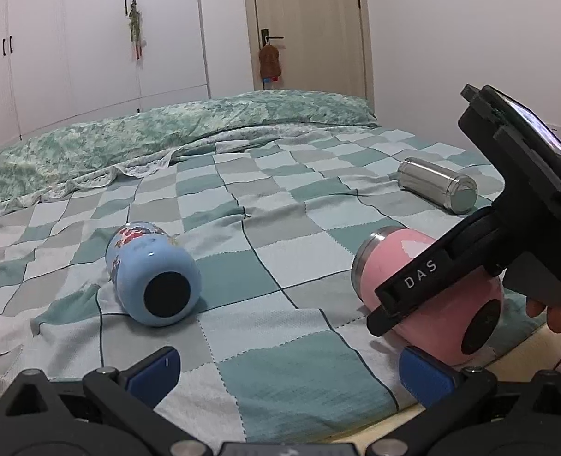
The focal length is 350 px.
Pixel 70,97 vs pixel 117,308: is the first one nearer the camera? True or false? False
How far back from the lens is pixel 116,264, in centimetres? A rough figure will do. 31 cm
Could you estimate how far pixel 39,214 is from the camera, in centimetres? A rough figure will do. 72 cm
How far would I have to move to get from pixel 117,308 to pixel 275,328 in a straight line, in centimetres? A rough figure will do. 17 cm
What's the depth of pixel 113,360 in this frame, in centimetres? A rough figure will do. 26 cm
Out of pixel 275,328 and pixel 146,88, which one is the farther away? Pixel 146,88
